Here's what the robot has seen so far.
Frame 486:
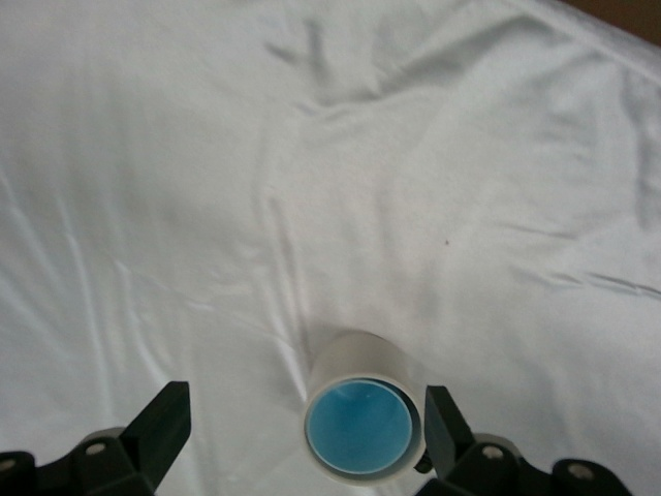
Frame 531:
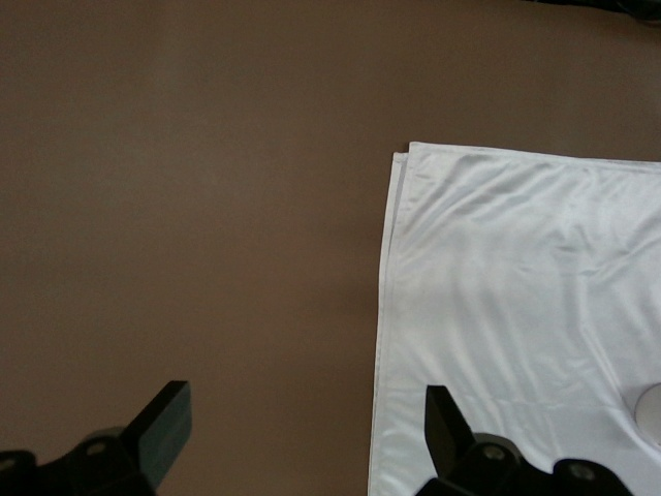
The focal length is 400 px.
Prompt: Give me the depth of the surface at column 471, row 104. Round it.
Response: 52 cm

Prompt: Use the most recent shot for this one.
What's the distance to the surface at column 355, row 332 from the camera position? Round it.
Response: 55 cm

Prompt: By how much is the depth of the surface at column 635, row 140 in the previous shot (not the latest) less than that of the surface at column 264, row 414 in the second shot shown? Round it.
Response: 23 cm

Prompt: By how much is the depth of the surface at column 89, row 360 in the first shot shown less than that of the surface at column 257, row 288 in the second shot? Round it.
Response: 16 cm

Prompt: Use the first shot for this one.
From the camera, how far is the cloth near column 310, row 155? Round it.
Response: 34 cm

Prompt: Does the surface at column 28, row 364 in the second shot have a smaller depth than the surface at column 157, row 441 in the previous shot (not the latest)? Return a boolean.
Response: false

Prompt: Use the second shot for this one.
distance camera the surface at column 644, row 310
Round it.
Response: 56 cm

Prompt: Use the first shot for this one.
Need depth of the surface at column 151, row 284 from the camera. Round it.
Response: 36 cm

